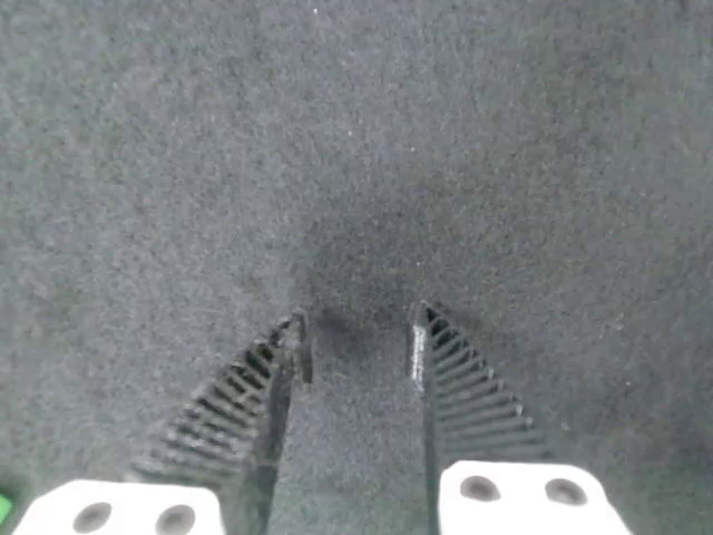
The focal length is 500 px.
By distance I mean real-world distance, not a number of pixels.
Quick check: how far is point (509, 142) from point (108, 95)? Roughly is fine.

95 mm.

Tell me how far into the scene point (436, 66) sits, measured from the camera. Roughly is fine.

119 mm.

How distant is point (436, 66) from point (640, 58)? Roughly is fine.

49 mm.

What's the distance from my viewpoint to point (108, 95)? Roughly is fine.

117 mm.

